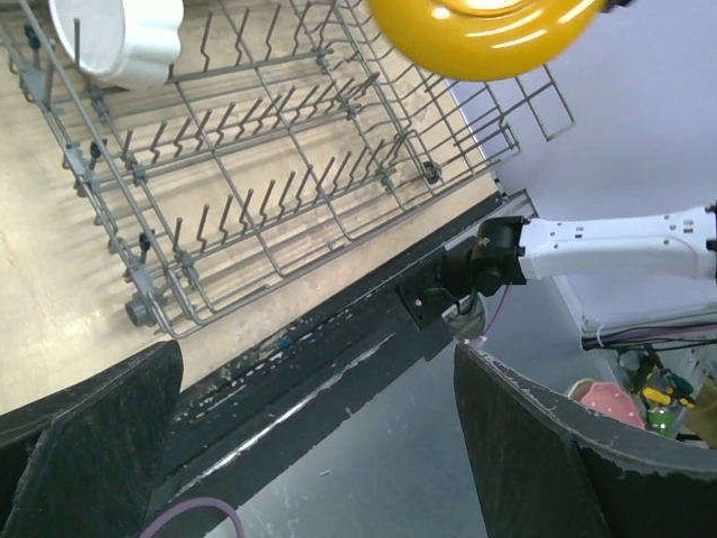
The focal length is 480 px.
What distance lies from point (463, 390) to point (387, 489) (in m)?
0.502

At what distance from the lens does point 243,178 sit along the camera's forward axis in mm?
575

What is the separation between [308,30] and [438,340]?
472mm

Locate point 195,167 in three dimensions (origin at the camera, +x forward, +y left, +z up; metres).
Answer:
(0.541, 0.185, 0.115)

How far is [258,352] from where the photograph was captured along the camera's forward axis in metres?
0.535

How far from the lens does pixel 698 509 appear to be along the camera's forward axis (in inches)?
1.96

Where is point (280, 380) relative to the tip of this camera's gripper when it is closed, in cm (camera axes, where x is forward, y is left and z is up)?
(39.1, 7.5, -10.0)

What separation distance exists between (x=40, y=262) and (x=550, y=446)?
47.6 cm

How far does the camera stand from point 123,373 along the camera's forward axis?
0.354 feet

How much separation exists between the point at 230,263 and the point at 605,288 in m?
0.680

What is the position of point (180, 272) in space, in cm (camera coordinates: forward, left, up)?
(50.3, 18.8, -0.4)

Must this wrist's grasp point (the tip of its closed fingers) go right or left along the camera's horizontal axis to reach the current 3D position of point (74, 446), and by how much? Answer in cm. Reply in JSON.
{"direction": "left", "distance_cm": 3.9}

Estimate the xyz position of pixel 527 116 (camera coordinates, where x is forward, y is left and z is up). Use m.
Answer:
(0.854, -0.294, 0.267)

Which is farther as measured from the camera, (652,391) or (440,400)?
(652,391)

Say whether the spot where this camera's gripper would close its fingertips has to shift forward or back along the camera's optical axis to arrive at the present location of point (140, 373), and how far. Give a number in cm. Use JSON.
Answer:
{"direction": "back", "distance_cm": 3.4}

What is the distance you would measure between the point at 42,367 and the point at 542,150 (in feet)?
2.643

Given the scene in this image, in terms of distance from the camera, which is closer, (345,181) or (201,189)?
(201,189)

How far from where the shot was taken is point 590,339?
89.9 cm

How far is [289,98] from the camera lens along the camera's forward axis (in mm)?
617

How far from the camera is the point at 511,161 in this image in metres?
0.907

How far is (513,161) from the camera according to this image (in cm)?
90.5

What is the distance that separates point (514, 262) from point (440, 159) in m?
0.261

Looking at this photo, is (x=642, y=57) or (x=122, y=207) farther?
(x=642, y=57)

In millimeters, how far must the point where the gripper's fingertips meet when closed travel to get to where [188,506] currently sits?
337

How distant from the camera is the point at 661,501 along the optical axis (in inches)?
2.14

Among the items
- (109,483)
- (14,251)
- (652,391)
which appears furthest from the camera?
(652,391)

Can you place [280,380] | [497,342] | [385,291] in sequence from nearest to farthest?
[280,380], [385,291], [497,342]
